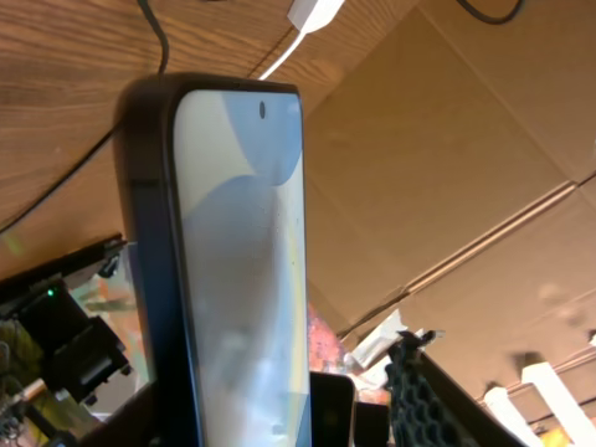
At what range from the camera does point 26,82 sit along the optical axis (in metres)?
0.246

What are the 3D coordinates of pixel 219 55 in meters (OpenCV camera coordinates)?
(-0.077, -0.163, 0.388)

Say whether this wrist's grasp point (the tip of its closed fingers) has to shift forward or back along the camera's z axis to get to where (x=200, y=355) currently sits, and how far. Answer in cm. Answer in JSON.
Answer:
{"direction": "back", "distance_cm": 2.6}

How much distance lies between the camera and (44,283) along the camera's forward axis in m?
0.475

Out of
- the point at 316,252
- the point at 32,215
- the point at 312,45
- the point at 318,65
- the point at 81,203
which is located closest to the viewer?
the point at 32,215

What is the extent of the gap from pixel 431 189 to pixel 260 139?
2.609 ft

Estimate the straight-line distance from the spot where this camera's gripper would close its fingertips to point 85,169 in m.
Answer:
0.362

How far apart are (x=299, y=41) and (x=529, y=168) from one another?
1.732 feet

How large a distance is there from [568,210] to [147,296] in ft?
2.831

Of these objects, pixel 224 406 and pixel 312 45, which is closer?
pixel 224 406

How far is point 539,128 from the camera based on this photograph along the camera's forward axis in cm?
73.0

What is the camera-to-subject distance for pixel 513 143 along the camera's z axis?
29.59 inches

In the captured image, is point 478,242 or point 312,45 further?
point 478,242

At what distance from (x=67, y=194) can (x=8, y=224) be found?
5.9cm

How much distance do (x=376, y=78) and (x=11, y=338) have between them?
736 mm

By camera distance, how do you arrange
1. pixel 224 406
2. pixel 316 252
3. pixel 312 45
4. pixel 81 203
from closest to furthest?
1. pixel 224 406
2. pixel 81 203
3. pixel 312 45
4. pixel 316 252

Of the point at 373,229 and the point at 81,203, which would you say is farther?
the point at 373,229

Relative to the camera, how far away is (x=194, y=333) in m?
0.067

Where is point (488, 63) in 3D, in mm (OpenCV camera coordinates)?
(343, -287, 731)

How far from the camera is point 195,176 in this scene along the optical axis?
0.064m

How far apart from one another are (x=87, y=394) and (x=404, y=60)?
74.7 centimetres

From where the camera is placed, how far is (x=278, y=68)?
1.706 ft

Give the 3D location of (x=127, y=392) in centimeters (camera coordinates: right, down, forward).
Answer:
(-19.6, 19.4, 45.5)

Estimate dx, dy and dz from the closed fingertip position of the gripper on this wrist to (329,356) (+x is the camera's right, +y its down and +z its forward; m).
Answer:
(0.085, 0.312, 0.951)

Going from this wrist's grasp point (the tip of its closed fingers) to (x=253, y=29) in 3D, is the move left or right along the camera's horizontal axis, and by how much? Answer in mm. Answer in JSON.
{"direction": "left", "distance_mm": 40}

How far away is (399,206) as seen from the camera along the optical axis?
2.822 ft

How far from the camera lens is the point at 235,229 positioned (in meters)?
0.078
